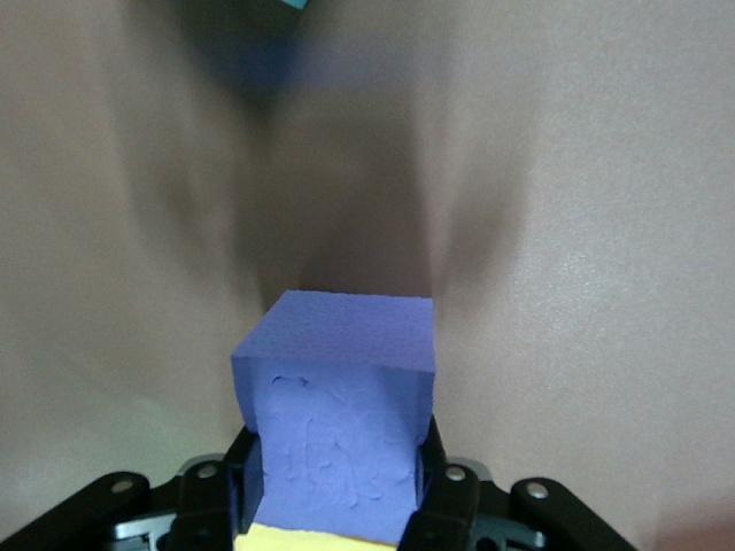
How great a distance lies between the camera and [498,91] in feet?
0.46

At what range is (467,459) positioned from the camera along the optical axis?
0.19 meters

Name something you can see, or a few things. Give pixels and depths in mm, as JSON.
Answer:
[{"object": "purple block", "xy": [339, 425], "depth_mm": 129}]

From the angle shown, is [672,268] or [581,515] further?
[672,268]

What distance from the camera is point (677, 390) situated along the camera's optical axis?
0.17 m

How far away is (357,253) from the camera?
170 mm

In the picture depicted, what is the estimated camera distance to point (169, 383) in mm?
215

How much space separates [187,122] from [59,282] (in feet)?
0.34

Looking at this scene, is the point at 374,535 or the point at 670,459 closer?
the point at 374,535

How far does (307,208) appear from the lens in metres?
0.17

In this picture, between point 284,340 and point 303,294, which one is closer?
point 284,340

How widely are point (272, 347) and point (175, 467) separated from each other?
6.12 inches

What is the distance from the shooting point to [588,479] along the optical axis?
0.19 m

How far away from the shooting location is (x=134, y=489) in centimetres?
10.8

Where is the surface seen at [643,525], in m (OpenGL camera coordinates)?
(0.120, -0.108, -0.195)

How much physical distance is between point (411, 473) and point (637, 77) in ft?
0.45

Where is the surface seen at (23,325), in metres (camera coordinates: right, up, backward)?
(-0.172, -0.022, -0.218)

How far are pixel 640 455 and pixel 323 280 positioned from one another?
14.8cm
